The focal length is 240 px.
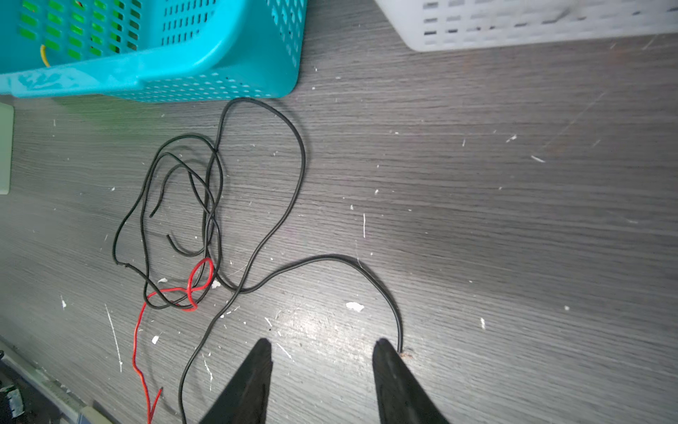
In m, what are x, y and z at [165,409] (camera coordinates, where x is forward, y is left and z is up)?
(0.249, 0.169, -0.192)

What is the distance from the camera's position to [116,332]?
0.283 meters

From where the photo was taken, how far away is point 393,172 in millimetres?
169

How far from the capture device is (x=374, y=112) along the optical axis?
17.5cm

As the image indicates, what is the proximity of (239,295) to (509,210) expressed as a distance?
215 mm

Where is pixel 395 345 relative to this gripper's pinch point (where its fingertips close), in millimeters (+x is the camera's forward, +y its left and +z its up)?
(71, -48, -35)

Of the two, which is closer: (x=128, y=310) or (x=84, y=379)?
(x=128, y=310)

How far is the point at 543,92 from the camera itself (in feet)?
0.455

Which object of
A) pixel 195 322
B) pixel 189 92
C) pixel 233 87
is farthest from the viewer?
pixel 195 322

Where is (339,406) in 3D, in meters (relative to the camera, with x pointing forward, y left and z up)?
(0.179, -0.010, -0.135)

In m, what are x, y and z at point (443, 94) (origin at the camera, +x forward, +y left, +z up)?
(0.159, -0.078, 0.074)

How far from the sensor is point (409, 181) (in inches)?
6.50

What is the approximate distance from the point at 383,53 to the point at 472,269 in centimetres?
15.4

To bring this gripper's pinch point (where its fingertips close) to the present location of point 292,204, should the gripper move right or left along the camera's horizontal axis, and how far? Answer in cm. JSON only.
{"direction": "left", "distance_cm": 2.9}

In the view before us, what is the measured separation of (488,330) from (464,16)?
0.531 feet

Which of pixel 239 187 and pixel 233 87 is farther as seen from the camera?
pixel 239 187

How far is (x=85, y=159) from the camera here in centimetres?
31.6

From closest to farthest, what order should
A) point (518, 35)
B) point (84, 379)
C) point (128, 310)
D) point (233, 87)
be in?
point (518, 35) < point (233, 87) < point (128, 310) < point (84, 379)

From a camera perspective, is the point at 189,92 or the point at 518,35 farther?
the point at 189,92

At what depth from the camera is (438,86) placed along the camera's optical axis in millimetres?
160

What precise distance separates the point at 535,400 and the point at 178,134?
1.144ft

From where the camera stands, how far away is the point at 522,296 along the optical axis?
0.459 feet

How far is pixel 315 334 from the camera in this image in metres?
0.188

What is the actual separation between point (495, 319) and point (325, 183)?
139 mm

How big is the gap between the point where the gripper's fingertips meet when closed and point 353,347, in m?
0.094

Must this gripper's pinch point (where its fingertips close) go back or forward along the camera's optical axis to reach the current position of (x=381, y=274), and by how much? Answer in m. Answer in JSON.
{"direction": "forward", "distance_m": 0.076}

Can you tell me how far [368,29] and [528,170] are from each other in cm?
14.3
